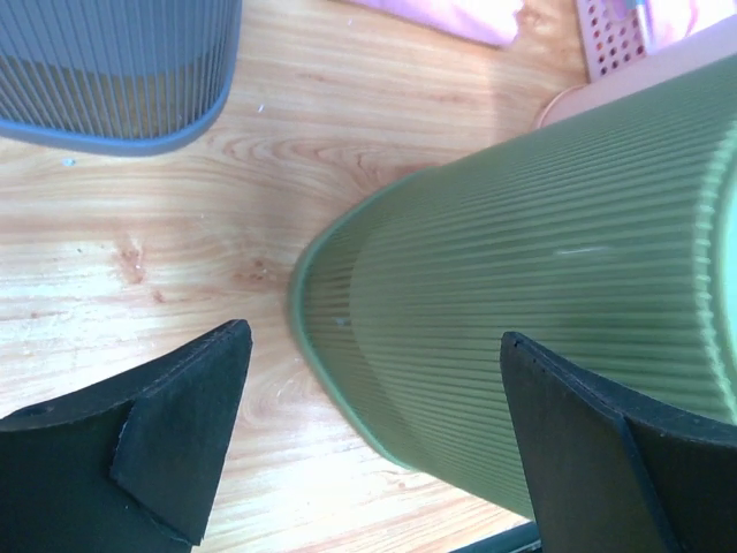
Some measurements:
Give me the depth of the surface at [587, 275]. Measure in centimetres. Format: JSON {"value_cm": 14.8}
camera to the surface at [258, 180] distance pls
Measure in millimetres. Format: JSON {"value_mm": 367}
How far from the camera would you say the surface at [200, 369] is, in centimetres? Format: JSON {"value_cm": 10.8}
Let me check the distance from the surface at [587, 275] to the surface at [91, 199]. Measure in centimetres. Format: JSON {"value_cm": 32.3}
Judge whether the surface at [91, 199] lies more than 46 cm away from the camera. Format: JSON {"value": false}
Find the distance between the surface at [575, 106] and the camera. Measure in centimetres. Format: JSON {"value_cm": 51.0}
